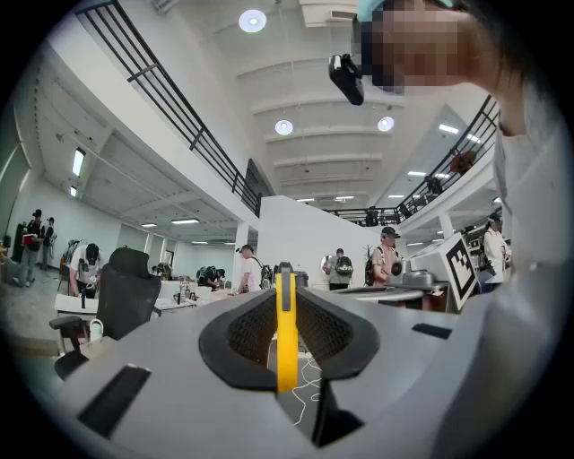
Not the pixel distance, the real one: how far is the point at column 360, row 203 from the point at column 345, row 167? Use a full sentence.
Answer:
The vector from the point at column 360, row 203 to the point at column 345, row 167 has a length of 10.9 ft.
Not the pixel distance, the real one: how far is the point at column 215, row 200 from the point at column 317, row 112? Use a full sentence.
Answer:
The vector from the point at column 215, row 200 to the point at column 317, row 112 has a length of 14.9 ft.
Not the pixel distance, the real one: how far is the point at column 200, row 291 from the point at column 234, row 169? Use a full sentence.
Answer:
The vector from the point at column 200, row 291 to the point at column 234, row 169 has a length of 10.4 ft.
